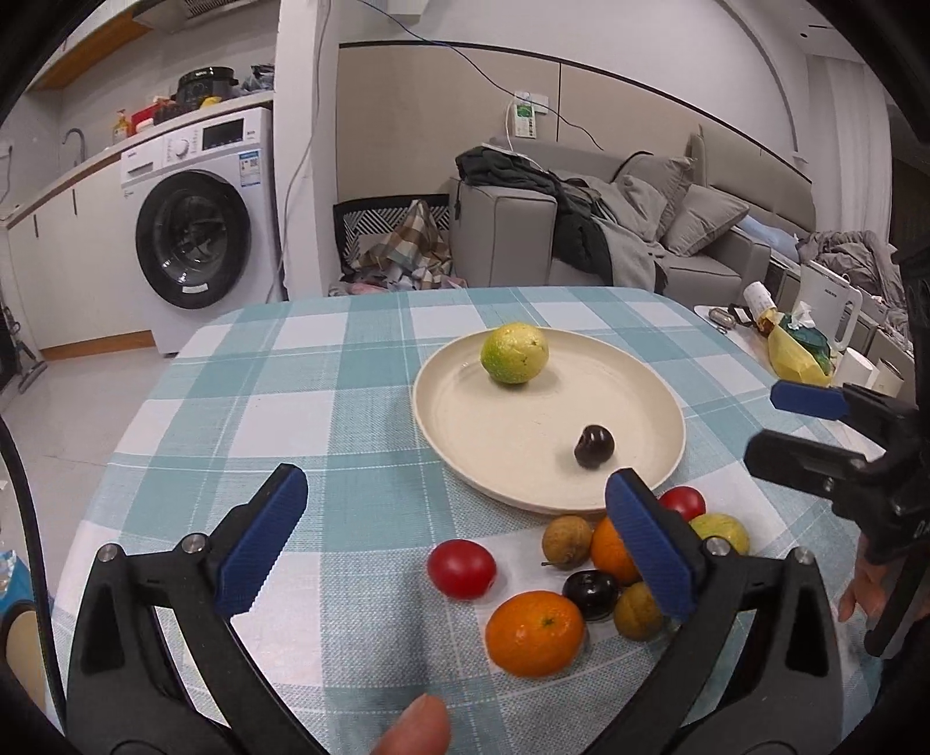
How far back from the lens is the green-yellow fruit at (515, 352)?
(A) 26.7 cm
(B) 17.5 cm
(A) 26.7 cm
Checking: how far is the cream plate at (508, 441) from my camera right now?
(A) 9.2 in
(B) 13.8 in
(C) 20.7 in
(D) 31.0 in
(A) 9.2 in
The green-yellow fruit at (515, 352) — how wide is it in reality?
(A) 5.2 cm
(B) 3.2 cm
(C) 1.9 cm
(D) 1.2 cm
(A) 5.2 cm
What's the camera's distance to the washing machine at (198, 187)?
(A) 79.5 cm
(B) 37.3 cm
(A) 79.5 cm
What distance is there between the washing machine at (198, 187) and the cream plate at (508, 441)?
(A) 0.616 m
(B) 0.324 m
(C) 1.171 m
(C) 1.171 m
